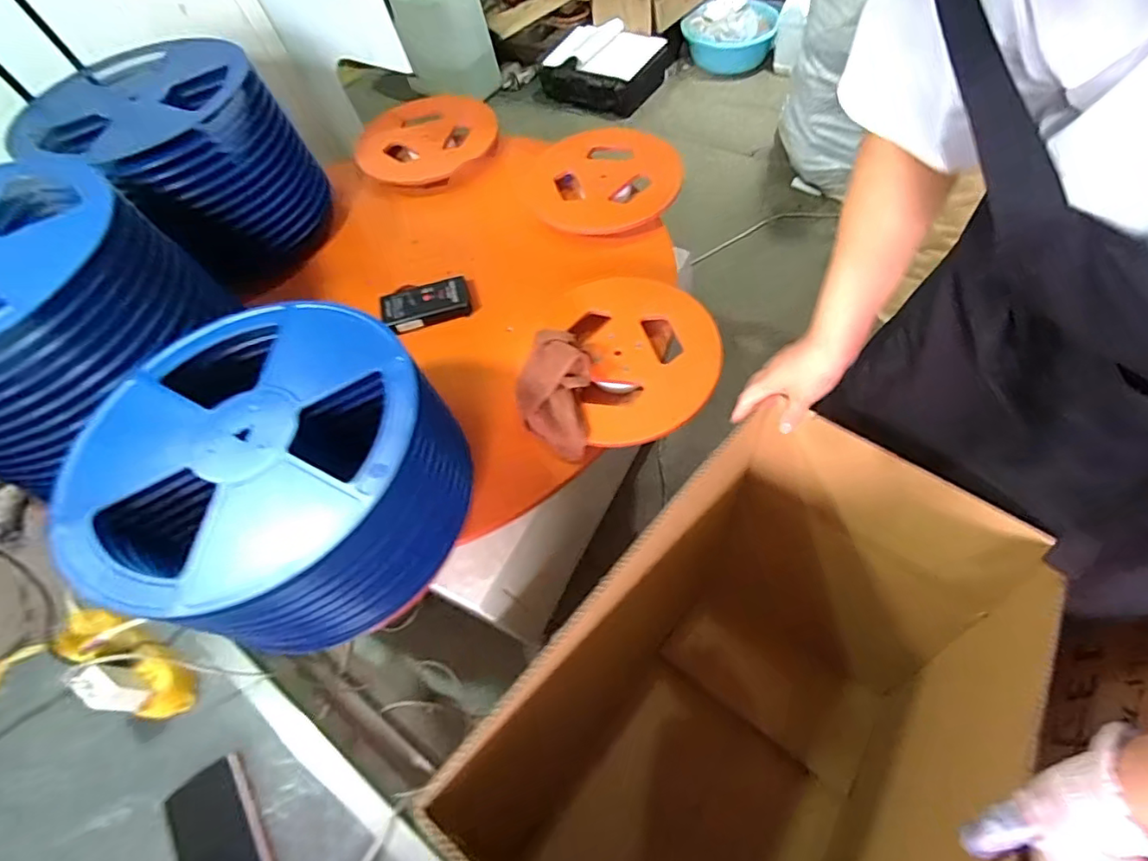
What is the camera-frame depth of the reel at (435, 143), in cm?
109.0
